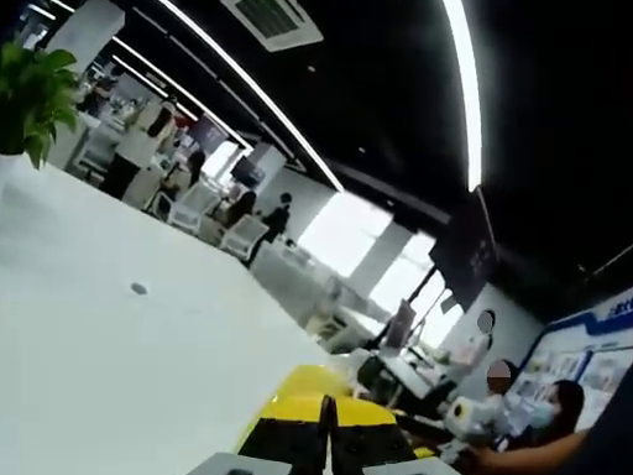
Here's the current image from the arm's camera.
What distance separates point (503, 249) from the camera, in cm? around 298.0 centimetres
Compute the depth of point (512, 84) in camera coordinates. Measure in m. around 1.300 metres
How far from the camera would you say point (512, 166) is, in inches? around 77.7 inches
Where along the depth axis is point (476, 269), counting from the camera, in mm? around 1030 millimetres
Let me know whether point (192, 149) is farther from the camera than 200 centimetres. yes
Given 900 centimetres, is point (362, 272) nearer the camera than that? yes
